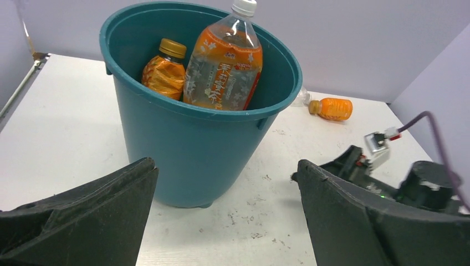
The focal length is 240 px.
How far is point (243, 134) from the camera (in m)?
0.27
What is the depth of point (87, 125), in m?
0.50
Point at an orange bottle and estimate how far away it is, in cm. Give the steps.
Position in the image: (333, 108)
Opposite edges: (308, 107), (352, 111)
Size in the image = sqrt((352 - 308)^2 + (111 - 107)^2) = 44 px
Real size ≈ 12.5 cm
Depth = focal length * real size / size in the image = 240 * 12.5 / 44 = 68.2 cm
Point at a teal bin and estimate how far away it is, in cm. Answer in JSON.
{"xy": [199, 141], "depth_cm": 25.8}
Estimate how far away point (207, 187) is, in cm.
35.7
